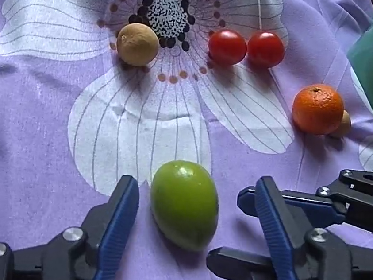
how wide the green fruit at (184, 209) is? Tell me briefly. It measures about 3.2 centimetres.
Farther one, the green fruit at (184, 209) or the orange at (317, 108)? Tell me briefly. The orange is the farther one.
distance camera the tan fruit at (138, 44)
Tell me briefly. 15.8 centimetres from the camera.
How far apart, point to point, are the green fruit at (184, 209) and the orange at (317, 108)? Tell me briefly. Estimated: 13.0 centimetres.
